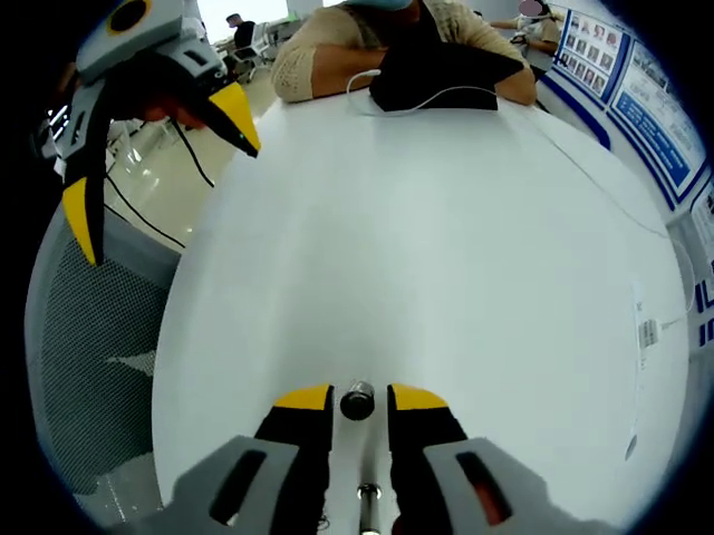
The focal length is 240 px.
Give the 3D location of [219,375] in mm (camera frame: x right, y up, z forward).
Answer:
(-112, -78, 149)

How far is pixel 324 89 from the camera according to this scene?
0.950 ft

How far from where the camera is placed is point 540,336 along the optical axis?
15.3cm

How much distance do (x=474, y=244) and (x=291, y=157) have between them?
0.215 meters

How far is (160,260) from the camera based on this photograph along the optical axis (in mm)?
175

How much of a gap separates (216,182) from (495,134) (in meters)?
0.389

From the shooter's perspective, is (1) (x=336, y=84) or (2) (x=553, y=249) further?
(1) (x=336, y=84)

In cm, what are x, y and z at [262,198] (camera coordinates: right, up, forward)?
(-10.0, 7.8, 21.4)

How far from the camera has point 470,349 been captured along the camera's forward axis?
0.154 metres

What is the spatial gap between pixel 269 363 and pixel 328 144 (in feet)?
0.785

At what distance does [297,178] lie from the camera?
22.2 cm

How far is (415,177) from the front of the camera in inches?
8.59

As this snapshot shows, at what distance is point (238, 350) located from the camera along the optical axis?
6.17 inches

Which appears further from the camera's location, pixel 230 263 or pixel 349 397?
pixel 230 263

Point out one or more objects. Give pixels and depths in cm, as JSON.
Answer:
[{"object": "metal pin", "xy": [357, 401], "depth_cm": 9.3}]

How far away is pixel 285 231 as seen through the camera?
0.197 meters

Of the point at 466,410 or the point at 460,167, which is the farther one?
the point at 460,167
